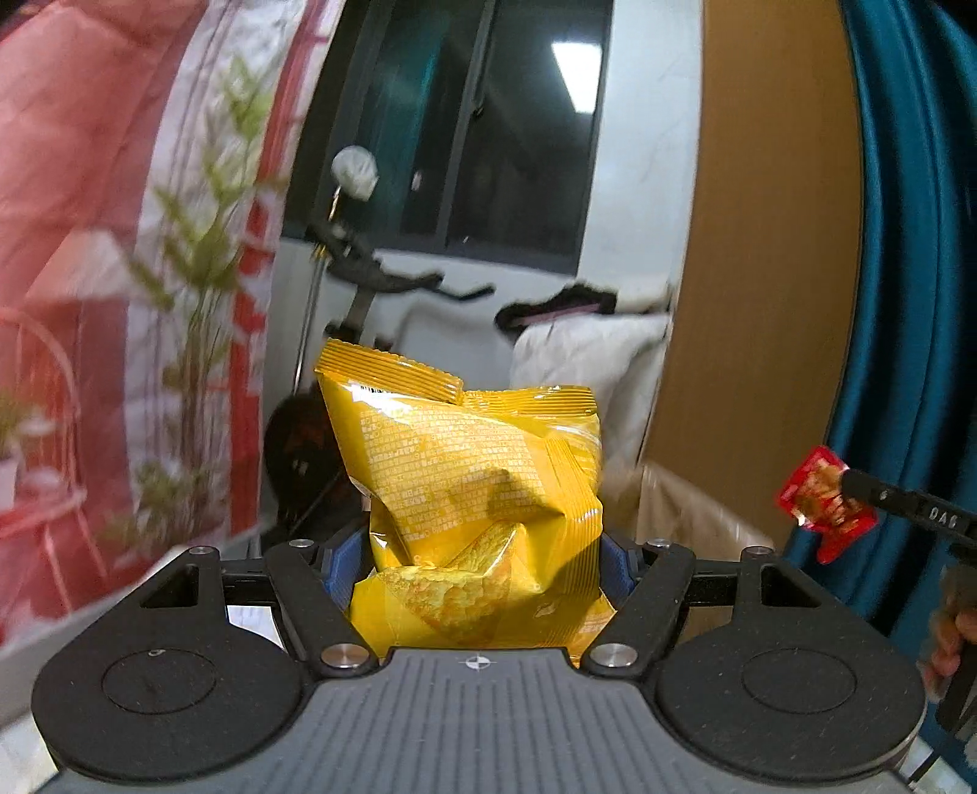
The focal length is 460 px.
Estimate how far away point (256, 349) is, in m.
1.035
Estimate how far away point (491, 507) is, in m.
0.112
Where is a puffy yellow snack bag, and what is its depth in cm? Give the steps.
Position in the image: (480, 486)
Edges: (371, 505), (594, 488)
Size in the image = sqrt((594 - 371)**2 + (505 - 488)**2) = 224 px
Physical size ~ 5.9 cm
Distance = focal length * physical size / size in the image = 460 * 5.9 / 224 = 12.1 cm
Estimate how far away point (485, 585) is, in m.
0.100
